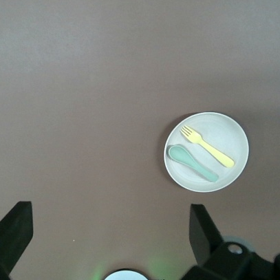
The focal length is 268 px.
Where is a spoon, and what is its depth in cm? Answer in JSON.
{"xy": [193, 162], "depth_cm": 64.6}
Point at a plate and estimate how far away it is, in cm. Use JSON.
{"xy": [207, 152], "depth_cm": 64.6}
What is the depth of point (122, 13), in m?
0.582
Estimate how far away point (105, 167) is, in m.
0.659
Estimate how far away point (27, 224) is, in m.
0.144
